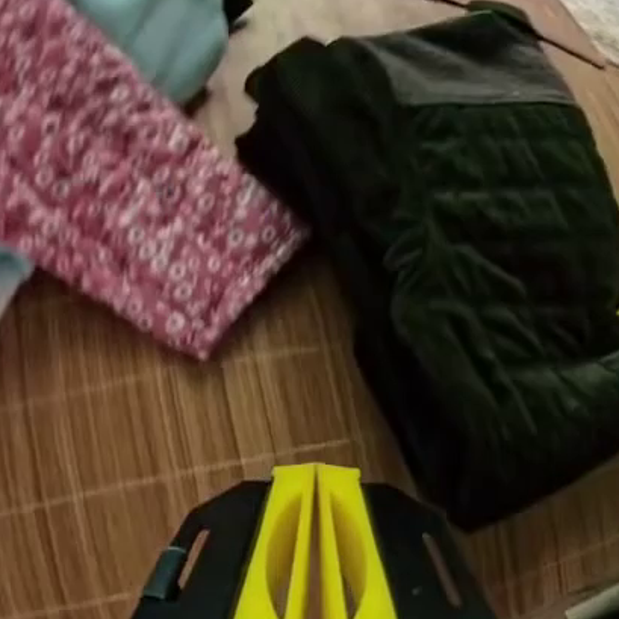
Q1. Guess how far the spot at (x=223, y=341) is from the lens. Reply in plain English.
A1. The photo places the spot at (x=223, y=341) at a depth of 0.265 m.

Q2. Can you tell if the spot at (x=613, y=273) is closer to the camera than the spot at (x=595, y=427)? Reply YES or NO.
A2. NO.

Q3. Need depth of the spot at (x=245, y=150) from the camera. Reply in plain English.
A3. Seen from the camera, the spot at (x=245, y=150) lies at a depth of 0.314 m.

